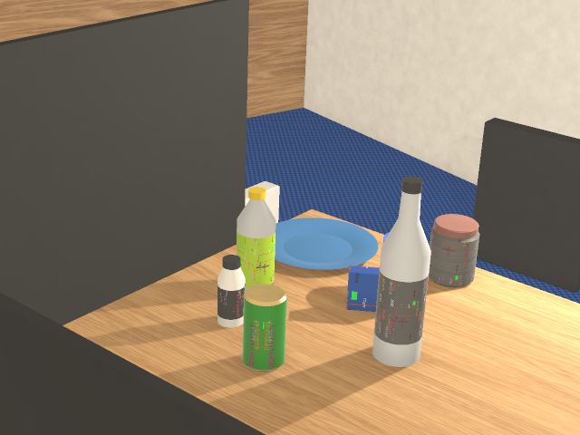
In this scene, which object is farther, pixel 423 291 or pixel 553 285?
pixel 553 285

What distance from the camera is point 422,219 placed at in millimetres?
4356

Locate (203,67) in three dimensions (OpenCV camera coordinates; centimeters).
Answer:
(-17.6, -30.6, 200.2)

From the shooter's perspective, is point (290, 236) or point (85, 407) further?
point (290, 236)

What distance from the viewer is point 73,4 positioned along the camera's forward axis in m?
4.716

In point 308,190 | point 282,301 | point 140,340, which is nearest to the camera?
point 282,301

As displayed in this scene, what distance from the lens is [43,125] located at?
1.724 m

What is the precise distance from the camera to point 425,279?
4.910 ft

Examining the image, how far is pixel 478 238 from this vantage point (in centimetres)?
177.1

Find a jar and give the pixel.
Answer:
(453, 250)

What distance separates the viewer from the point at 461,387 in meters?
1.496

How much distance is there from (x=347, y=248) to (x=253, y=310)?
18.94 inches

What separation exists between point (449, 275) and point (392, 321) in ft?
0.989

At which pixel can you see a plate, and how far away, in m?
[323,244], 1.932 m

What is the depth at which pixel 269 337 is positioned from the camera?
148.7cm

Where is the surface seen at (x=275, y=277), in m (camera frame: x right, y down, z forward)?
(-0.027, 0.111, 1.803)

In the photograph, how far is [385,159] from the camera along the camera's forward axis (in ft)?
16.511

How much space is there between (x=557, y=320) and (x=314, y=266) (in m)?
0.442

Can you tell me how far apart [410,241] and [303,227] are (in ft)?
1.783
